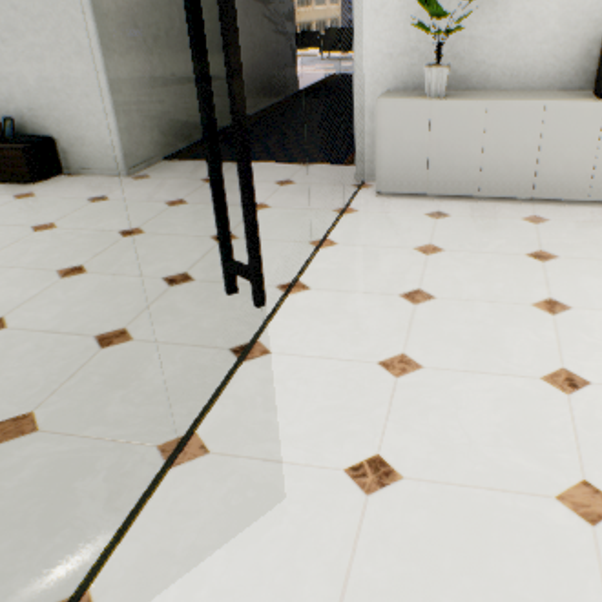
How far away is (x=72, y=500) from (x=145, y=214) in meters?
3.28

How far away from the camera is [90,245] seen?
4.42m

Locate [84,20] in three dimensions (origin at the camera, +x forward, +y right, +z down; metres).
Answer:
(5.61, -1.89, -2.46)

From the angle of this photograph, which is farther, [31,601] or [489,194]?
[489,194]

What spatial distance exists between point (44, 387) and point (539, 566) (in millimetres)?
2214

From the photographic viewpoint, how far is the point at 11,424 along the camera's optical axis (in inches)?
99.2

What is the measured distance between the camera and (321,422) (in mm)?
2375

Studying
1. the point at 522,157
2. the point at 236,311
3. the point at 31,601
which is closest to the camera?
the point at 31,601

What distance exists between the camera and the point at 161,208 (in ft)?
16.8

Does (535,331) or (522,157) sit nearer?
(535,331)

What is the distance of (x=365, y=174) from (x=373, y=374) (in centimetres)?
331

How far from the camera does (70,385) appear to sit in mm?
2752

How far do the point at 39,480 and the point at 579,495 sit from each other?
1.94 metres

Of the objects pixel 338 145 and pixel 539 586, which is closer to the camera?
pixel 539 586

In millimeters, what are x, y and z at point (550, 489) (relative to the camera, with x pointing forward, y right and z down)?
(1936, 879, 667)

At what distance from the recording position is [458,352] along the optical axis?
2.78m

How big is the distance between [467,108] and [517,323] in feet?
7.50

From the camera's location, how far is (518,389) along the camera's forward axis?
2.48 m

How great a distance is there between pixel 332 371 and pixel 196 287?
1.29 meters

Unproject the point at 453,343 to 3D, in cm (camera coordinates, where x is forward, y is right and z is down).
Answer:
(286, 77, 22)

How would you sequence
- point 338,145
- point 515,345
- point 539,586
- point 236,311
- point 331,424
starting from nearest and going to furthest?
point 539,586 → point 331,424 → point 515,345 → point 236,311 → point 338,145

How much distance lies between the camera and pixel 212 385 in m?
2.67

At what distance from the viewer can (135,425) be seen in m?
2.44
